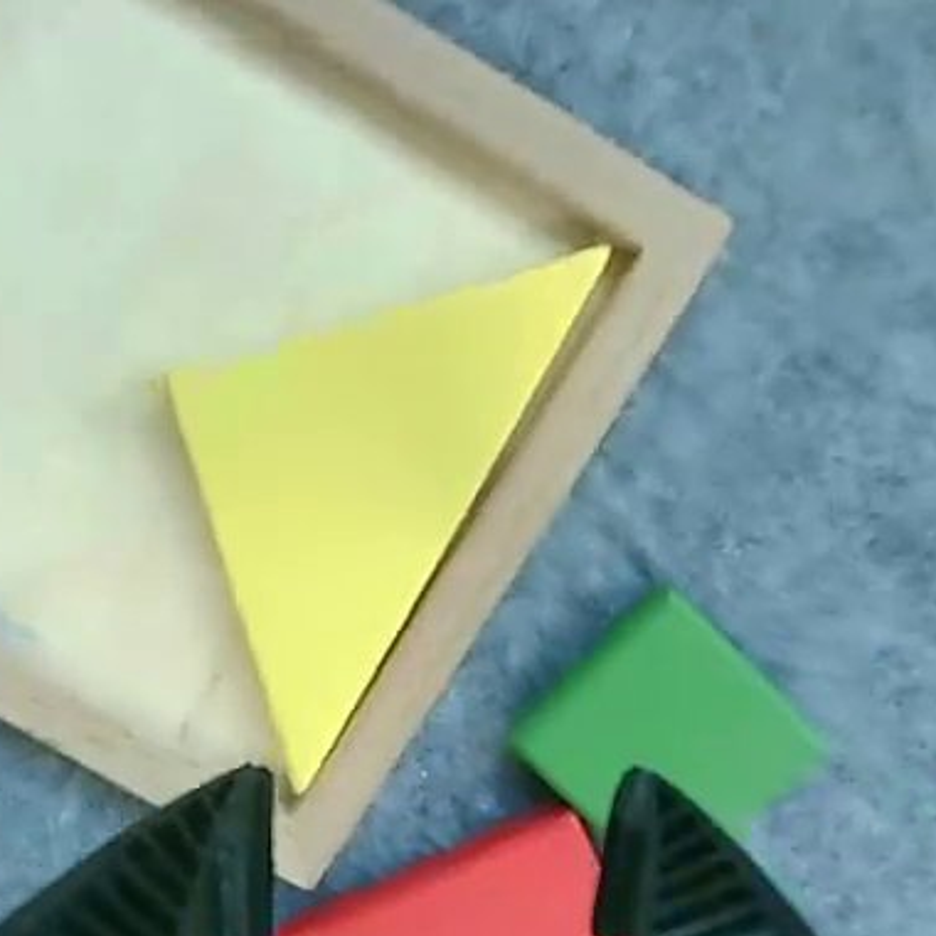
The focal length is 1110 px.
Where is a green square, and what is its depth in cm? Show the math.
Position in the image: (666, 700)
Opposite edges: (587, 661), (747, 821)
Apparent span = sqrt((747 - 587)^2 + (821 - 661)^2) = 226 px
Actual span ≈ 3.6 cm
Depth = focal length * actual span / apparent span = 1110 * 3.6 / 226 = 17.7 cm
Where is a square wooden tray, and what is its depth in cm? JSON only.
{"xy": [48, 203], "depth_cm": 16.7}
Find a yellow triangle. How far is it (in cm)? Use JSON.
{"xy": [348, 444], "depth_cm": 16.6}
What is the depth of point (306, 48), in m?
0.16
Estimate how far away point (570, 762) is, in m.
0.17
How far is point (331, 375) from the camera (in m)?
0.17
